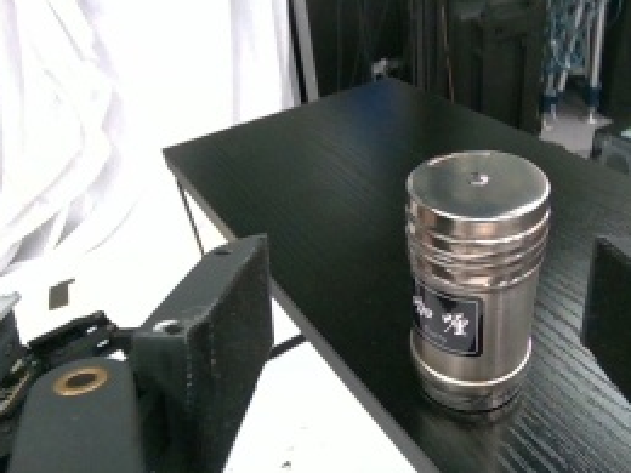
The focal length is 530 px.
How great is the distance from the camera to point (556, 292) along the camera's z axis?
0.707ft

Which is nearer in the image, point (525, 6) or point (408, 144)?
point (408, 144)

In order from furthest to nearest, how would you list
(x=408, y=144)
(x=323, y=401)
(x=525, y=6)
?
(x=525, y=6) > (x=323, y=401) > (x=408, y=144)

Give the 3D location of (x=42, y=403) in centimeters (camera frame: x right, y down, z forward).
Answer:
(-3.1, 1.9, 6.5)

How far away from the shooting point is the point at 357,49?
2070 mm

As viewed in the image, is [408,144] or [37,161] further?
[37,161]

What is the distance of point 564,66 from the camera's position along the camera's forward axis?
6.965 feet

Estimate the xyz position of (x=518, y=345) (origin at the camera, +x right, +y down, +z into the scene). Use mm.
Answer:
(64, 35, 160)

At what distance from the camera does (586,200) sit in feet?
0.88

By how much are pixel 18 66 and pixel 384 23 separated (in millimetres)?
1255

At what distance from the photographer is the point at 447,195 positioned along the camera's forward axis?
0.14 meters

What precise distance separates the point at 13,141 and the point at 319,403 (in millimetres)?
1559

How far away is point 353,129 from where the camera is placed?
0.38m

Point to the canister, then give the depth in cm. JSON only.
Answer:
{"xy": [476, 243], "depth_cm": 13.5}

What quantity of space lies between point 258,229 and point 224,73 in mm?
1670

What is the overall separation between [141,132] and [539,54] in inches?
59.43

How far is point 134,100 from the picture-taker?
178.2cm

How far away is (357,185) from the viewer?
0.31 meters
